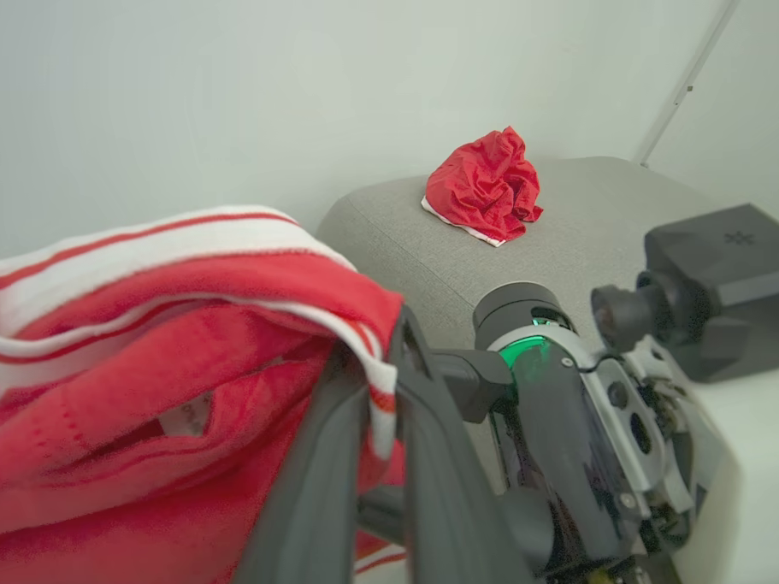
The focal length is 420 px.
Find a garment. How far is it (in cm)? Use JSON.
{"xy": [482, 185], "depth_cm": 56.2}
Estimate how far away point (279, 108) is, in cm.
65.2
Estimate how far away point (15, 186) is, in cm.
49.9
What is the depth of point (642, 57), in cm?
120.6
